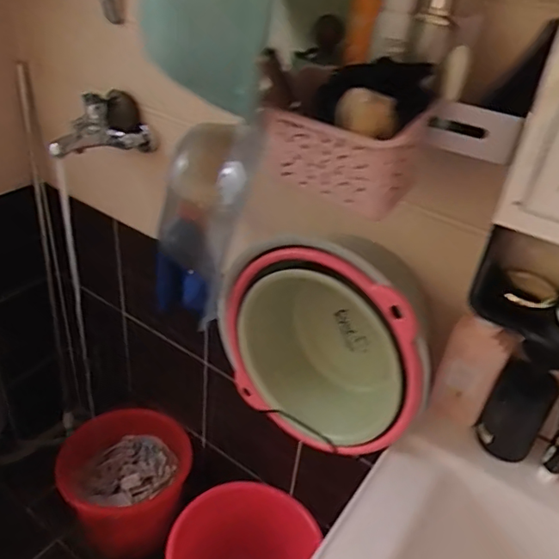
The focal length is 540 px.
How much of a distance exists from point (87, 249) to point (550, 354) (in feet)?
3.71

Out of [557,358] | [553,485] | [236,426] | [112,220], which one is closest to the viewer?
[557,358]

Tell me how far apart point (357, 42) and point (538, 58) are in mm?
226

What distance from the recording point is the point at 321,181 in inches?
25.99

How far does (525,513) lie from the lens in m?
0.81

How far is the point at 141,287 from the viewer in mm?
1474

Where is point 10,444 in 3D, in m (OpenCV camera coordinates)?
(-0.907, 0.556, 1.814)

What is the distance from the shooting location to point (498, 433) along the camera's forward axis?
2.760 ft

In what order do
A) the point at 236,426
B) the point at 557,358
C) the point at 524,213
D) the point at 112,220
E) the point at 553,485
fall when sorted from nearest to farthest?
the point at 524,213 < the point at 557,358 < the point at 553,485 < the point at 112,220 < the point at 236,426

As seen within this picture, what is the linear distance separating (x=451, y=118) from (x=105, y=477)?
1.40 m

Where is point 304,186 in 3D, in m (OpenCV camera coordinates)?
(0.032, -0.119, 0.684)

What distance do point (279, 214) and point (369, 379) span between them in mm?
372

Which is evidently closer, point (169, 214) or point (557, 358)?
point (557, 358)

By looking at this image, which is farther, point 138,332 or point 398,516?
point 138,332

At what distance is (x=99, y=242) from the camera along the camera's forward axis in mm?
1408

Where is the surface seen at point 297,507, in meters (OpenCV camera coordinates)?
(0.047, 0.606, 1.427)

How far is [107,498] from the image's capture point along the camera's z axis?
1468mm

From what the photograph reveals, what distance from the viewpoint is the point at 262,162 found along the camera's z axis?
28.64 inches

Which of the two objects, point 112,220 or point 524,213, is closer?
point 524,213

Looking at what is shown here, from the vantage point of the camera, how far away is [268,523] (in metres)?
1.43

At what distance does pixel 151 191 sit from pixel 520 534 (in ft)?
3.46

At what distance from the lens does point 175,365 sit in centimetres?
159.3

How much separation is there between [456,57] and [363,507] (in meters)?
0.60
